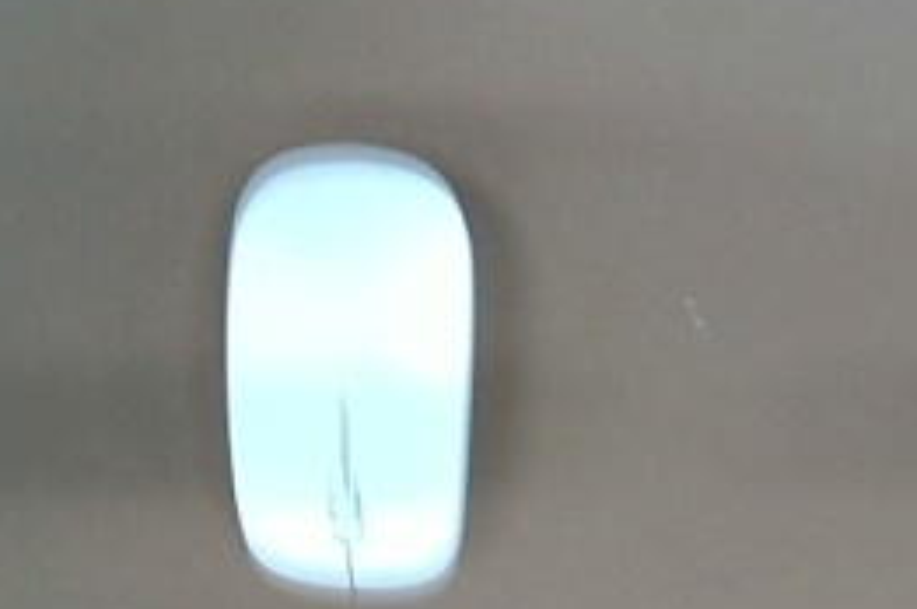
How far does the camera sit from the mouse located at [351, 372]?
32.8 centimeters.
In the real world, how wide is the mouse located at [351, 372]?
6.0 centimeters.
